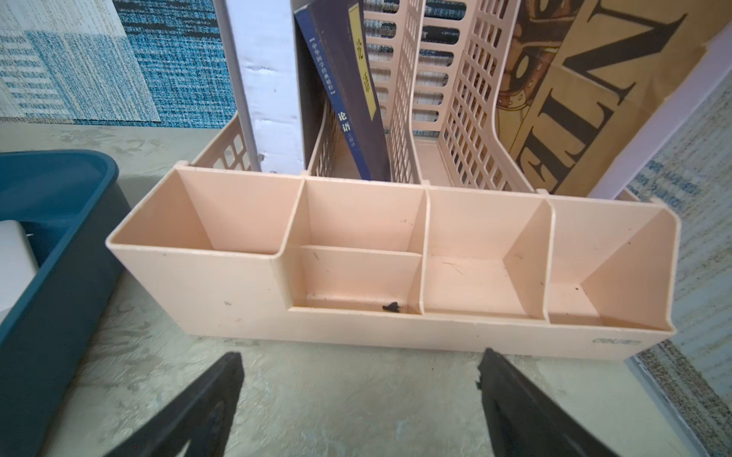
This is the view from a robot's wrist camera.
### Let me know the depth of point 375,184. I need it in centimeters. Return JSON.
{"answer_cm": 16.9}

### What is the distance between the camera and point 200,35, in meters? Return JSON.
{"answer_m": 0.350}

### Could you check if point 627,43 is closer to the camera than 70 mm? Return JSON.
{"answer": false}

